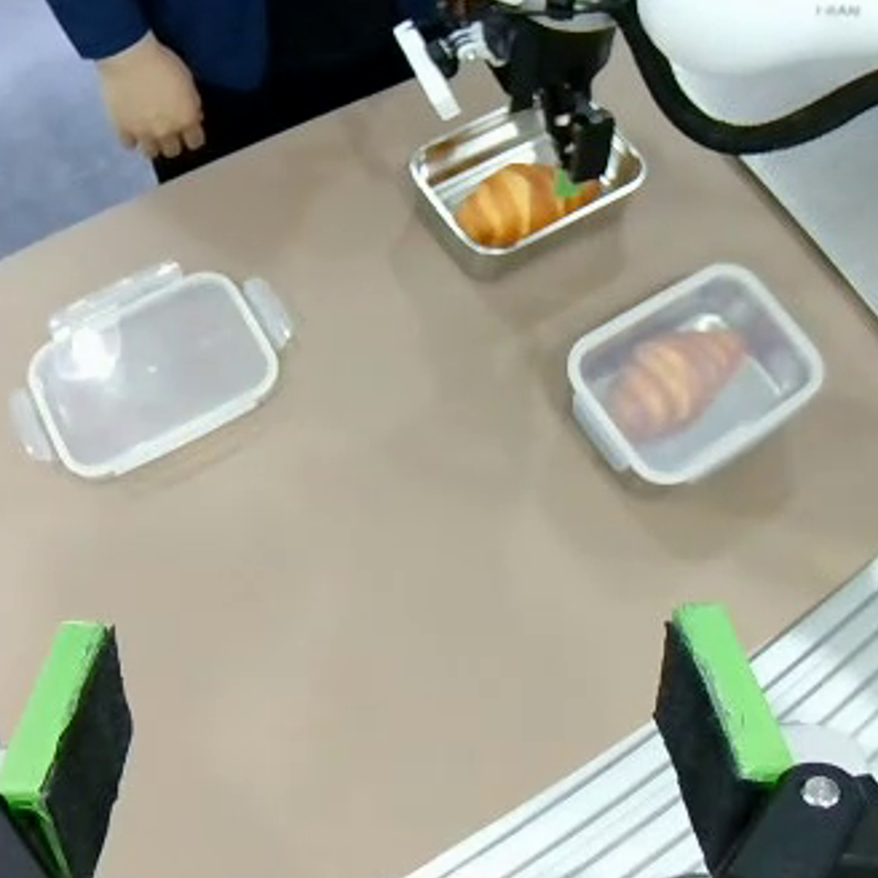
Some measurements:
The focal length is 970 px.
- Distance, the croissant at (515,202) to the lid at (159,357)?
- 31.8 centimetres
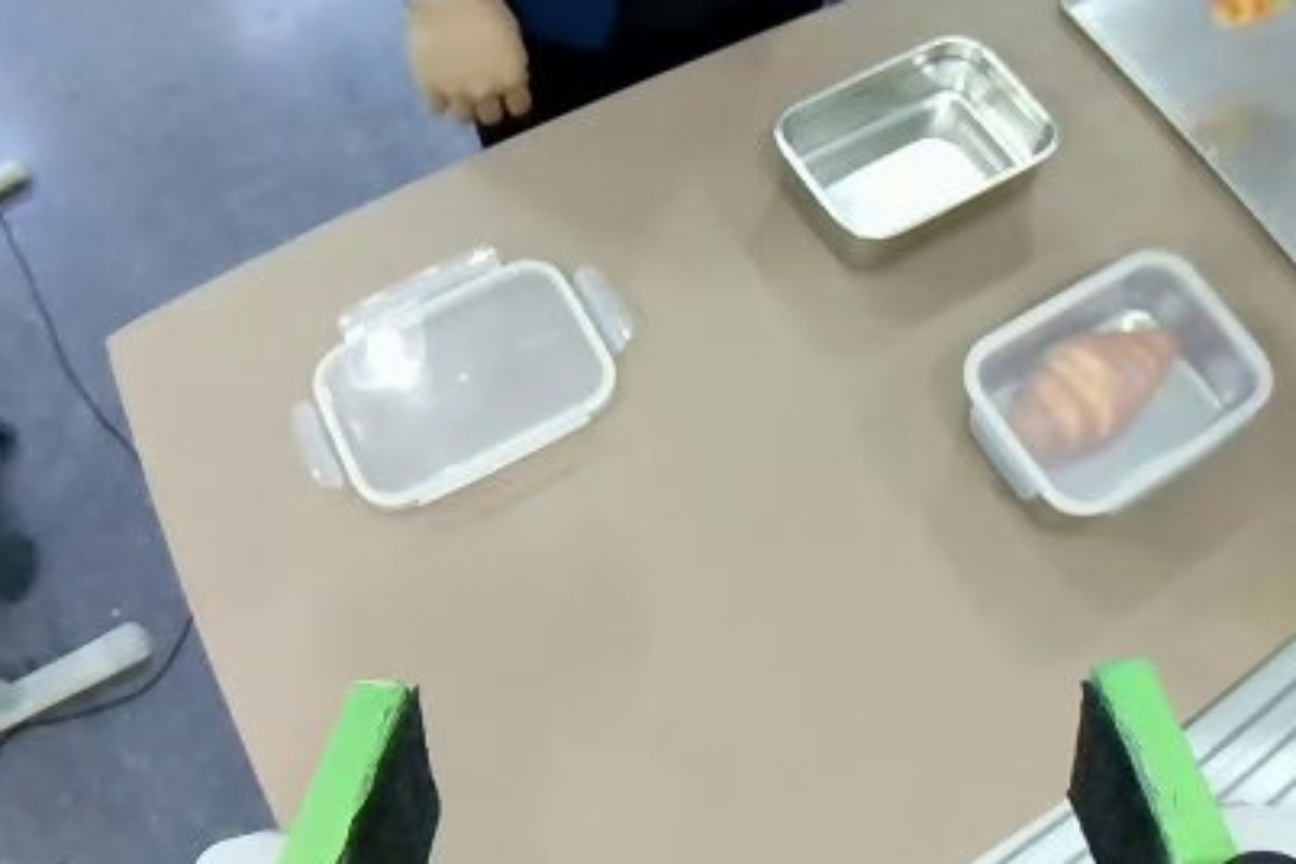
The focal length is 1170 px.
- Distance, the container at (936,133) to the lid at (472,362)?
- 38.6 centimetres
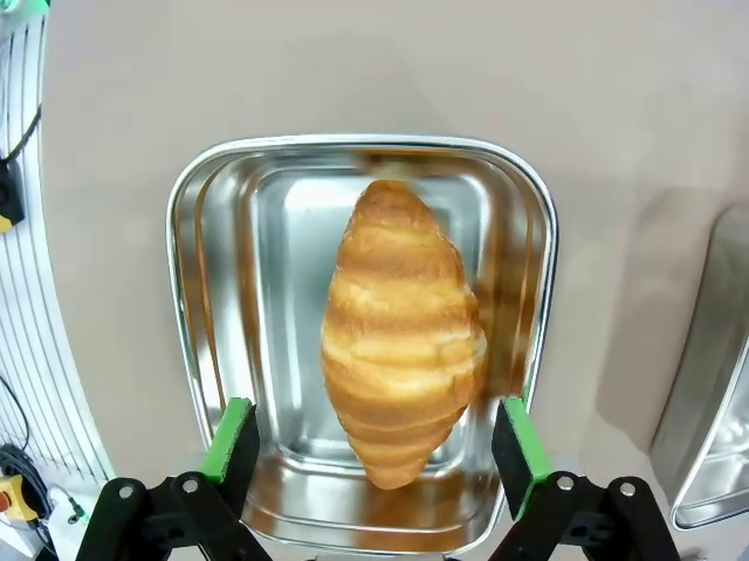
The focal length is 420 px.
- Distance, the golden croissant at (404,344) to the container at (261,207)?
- 8.5 centimetres
